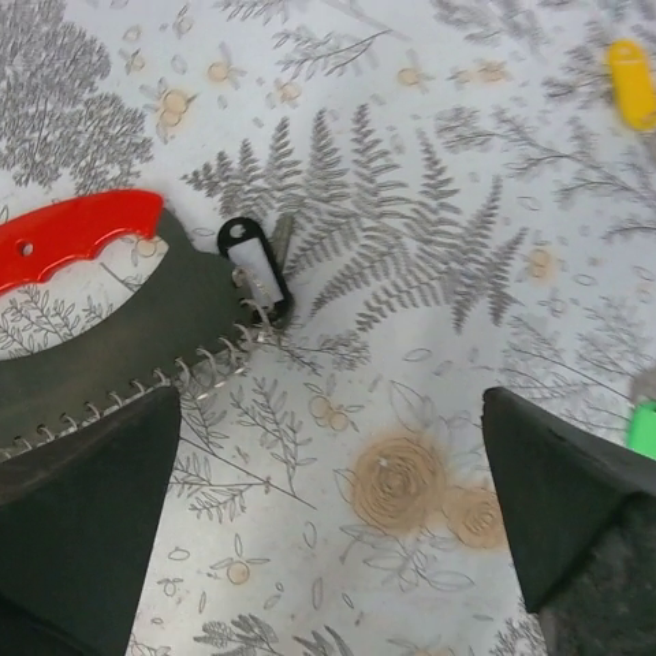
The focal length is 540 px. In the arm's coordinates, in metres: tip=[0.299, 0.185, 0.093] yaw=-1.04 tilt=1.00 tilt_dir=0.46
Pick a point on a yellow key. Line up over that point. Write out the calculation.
Yellow key: at (636, 94)
Where the gripper would land: (310, 400)
Gap right in the picture ≈ 0.158 m
Gap up in the picture ≈ 0.149 m
Picture right, in the arm's axes = (cos(yaw), sin(yaw)) = (cos(-1.04), sin(-1.04)) = (0.506, -0.862)
Picture up, in the arm's axes = (-sin(yaw), cos(yaw)) = (0.862, 0.506)
Move = gap right × picture right + gap up × picture up = 0.158 × (0.506, -0.862) + 0.149 × (0.862, 0.506) = (0.208, -0.061) m
Goal = tip + move = (0.299, 0.185) + (0.208, -0.061) = (0.507, 0.124) m
Length of the move = √(0.208² + (-0.061)²) = 0.217 m
Already lined up (within 0.02 m)? 0.217 ≥ 0.02, so no
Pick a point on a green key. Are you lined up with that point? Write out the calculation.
Green key: at (651, 436)
Where the gripper would land: (310, 400)
Gap right in the picture ≈ 0.158 m
Gap up in the picture ≈ -0.016 m
Picture right, in the arm's axes = (cos(yaw), sin(yaw)) = (cos(-1.04), sin(-1.04)) = (0.506, -0.862)
Picture up, in the arm's axes = (-sin(yaw), cos(yaw)) = (0.862, 0.506)
Move = gap right × picture right + gap up × picture up = 0.158 × (0.506, -0.862) + (-0.016) × (0.862, 0.506) = (0.066, -0.144) m
Goal = tip + move = (0.299, 0.185) + (0.066, -0.144) = (0.365, 0.041) m
Length of the move = √(0.066² + (-0.144)²) = 0.158 m
Lined up (within 0.02 m)? 0.158 ≥ 0.02, so no
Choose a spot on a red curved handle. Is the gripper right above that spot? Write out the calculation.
Red curved handle: at (25, 249)
Where the gripper would land: (310, 400)
Gap right in the picture ≈ -0.121 m
Gap up in the picture ≈ 0.063 m
Picture right, in the arm's axes = (cos(yaw), sin(yaw)) = (cos(-1.04), sin(-1.04)) = (0.506, -0.862)
Picture up, in the arm's axes = (-sin(yaw), cos(yaw)) = (0.862, 0.506)
Move = gap right × picture right + gap up × picture up = -0.121 × (0.506, -0.862) + 0.063 × (0.862, 0.506) = (-0.007, 0.136) m
Goal = tip + move = (0.299, 0.185) + (-0.007, 0.136) = (0.292, 0.321) m
Length of the move = √((-0.007)² + 0.136²) = 0.136 m
Lined up (within 0.02 m)? 0.136 ≥ 0.02, so no
